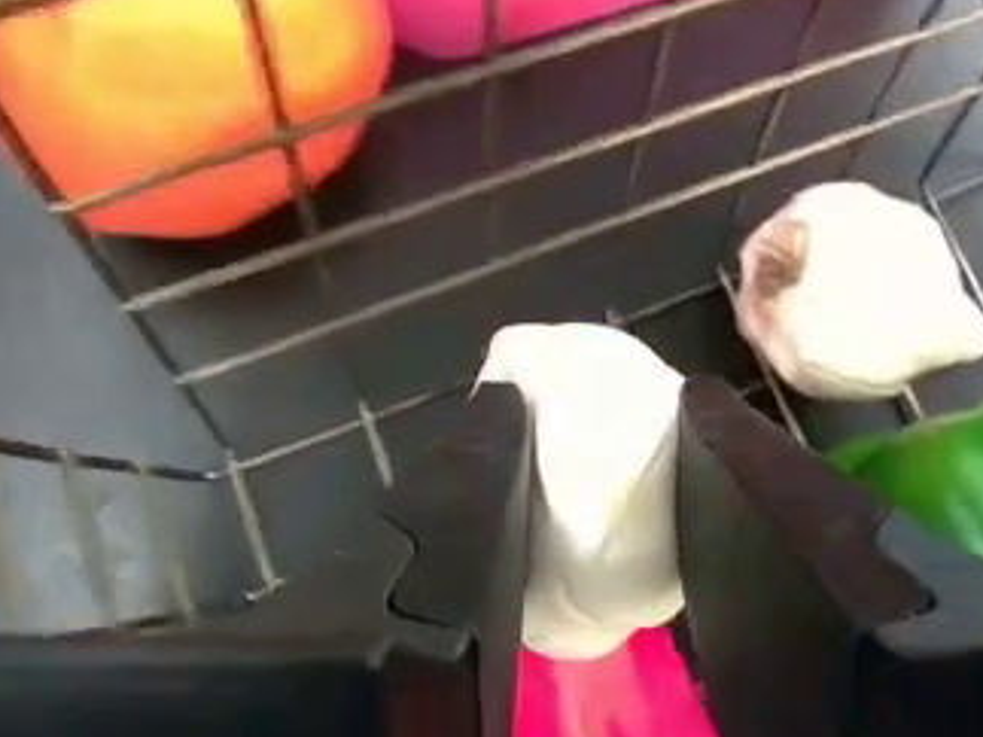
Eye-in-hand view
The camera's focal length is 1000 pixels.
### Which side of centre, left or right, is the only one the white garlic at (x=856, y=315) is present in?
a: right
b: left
a: right

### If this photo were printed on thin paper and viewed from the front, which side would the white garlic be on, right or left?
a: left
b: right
b: right

